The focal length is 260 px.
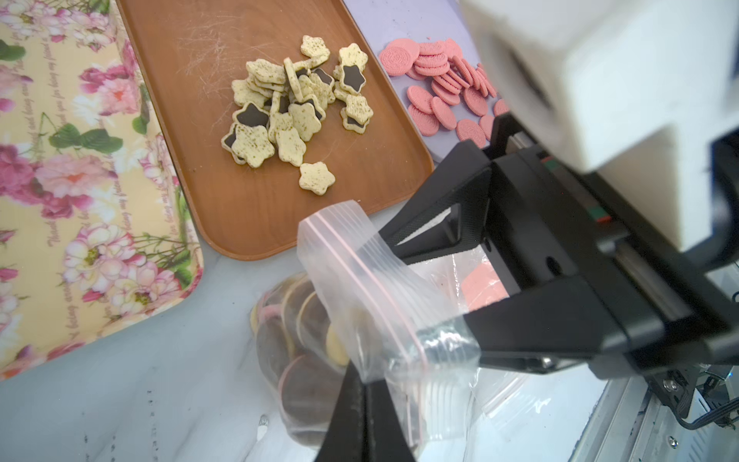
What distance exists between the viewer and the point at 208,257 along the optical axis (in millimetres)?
182

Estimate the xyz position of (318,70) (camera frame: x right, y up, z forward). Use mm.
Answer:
(-47, 144, 258)

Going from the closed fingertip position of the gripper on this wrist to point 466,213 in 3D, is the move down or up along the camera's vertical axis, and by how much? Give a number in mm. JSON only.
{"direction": "up", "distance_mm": 55}

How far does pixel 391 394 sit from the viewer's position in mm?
77

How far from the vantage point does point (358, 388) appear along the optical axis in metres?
0.076

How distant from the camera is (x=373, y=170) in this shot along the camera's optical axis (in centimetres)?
25.5

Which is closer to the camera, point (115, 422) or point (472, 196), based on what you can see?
point (472, 196)

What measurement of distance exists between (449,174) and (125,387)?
0.668 feet

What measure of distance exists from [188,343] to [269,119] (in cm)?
16.6

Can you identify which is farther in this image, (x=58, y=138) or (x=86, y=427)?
(x=58, y=138)

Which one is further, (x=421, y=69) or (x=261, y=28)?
(x=421, y=69)

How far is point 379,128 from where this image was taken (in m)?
0.278

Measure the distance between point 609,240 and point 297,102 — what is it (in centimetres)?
22.5

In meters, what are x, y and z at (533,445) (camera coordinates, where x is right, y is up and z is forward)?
(0.140, -0.173, 0.217)

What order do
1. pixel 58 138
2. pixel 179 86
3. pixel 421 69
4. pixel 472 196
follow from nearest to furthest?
pixel 472 196 → pixel 58 138 → pixel 179 86 → pixel 421 69

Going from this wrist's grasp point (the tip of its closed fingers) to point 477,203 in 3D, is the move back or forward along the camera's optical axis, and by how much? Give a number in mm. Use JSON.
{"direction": "forward", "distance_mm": 20}

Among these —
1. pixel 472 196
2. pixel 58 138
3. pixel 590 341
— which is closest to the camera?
pixel 590 341

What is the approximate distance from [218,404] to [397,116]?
281 mm

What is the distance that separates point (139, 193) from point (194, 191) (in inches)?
1.30

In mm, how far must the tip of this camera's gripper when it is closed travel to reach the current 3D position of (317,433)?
34

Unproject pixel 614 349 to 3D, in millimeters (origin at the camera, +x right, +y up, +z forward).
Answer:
(66, -31, 69)

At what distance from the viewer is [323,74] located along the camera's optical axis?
257mm

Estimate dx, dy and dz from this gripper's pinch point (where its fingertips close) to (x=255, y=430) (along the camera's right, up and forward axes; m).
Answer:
(-0.068, -0.067, 0.063)

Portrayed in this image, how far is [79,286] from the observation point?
0.152 meters

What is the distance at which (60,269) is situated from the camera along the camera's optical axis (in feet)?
0.496

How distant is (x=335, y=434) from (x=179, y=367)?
0.478 ft

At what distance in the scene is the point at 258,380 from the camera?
6.60 inches
